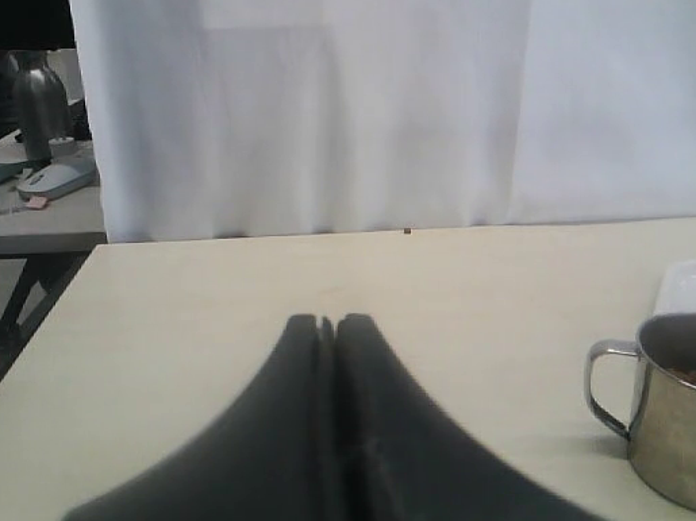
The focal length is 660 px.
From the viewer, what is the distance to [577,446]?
408 mm

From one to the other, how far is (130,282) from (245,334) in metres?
0.15

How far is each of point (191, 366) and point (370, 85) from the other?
0.986 ft

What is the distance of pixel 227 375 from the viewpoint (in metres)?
0.48

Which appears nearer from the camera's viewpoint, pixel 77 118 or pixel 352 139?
pixel 352 139

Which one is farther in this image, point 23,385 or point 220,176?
point 220,176

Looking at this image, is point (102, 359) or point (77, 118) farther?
point (77, 118)

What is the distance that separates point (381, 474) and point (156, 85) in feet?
1.94

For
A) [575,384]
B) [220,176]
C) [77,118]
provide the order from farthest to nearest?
[77,118] → [220,176] → [575,384]

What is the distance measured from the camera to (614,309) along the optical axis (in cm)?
54.1

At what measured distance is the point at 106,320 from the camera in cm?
54.7

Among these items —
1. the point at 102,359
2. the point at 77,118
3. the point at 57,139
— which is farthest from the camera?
the point at 77,118

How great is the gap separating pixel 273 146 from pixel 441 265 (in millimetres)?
196

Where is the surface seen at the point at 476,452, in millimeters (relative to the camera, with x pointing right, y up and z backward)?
(14, -21, -76)

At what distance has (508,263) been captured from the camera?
61.5cm

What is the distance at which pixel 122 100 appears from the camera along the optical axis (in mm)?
609

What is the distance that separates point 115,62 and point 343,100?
0.689 feet

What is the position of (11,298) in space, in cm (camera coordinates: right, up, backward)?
(-45.3, -5.1, -90.2)

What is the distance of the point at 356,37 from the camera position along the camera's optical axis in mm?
588

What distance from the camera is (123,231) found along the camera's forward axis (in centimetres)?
67.3

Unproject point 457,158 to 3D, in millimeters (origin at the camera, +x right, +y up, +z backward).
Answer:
(108, 100, -651)

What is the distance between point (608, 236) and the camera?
0.66 metres
